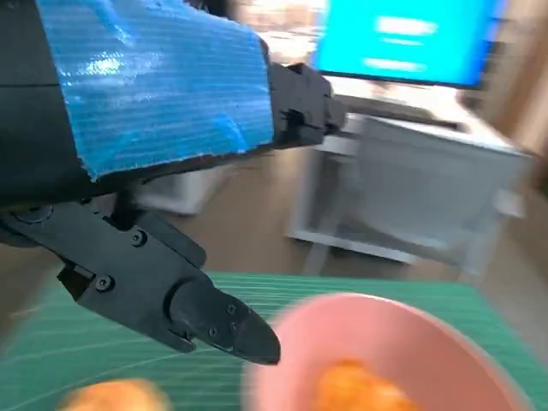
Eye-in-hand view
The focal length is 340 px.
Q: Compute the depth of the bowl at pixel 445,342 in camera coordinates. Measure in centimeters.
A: 30.5cm, roughly.
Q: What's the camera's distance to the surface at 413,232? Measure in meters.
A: The camera is 1.037m from the surface at 413,232.
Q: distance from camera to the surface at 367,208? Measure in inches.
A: Depth: 41.7in.
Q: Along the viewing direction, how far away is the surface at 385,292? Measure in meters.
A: It's about 0.484m away.
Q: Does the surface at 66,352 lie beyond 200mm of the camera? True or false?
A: True.
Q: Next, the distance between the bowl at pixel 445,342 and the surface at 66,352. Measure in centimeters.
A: Estimated: 36.6cm.
